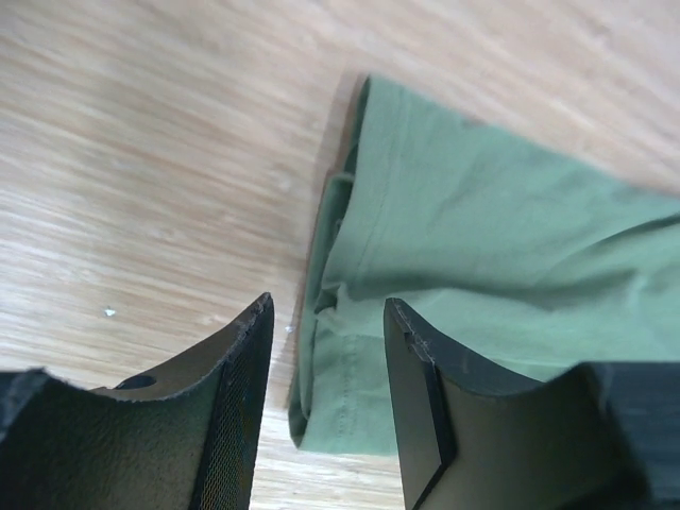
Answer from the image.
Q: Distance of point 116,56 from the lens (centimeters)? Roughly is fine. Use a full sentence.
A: From the look of it, point 116,56 is 17 cm from the camera.
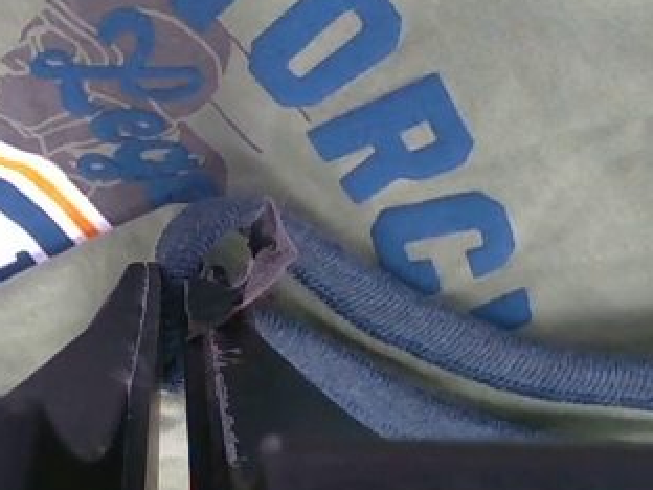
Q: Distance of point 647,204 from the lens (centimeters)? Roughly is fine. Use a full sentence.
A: From the look of it, point 647,204 is 17 cm from the camera.
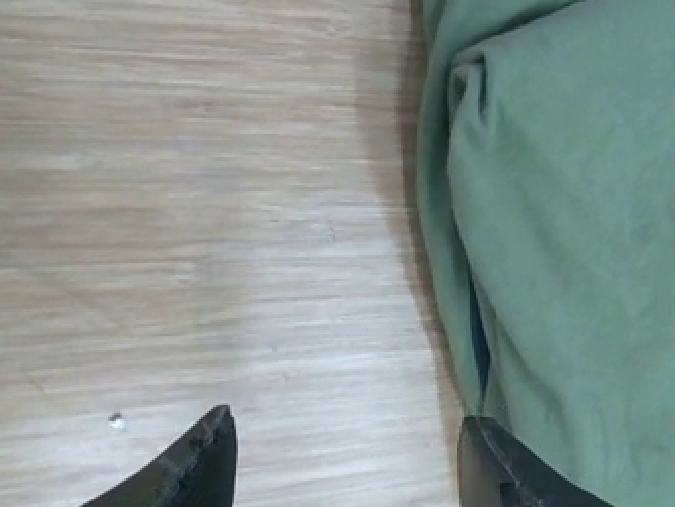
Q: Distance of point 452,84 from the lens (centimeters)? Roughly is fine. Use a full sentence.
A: From the look of it, point 452,84 is 27 cm from the camera.
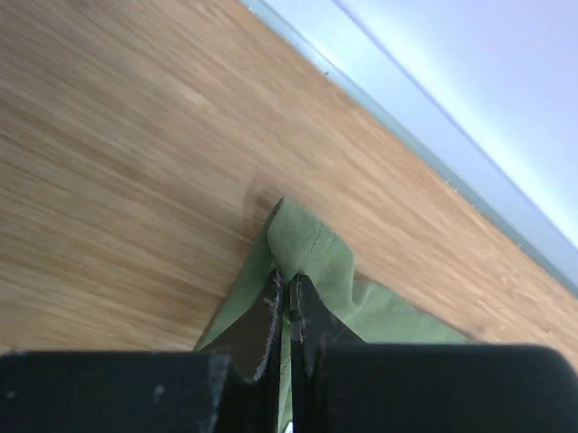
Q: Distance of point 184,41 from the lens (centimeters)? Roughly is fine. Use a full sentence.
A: From the look of it, point 184,41 is 13 cm from the camera.
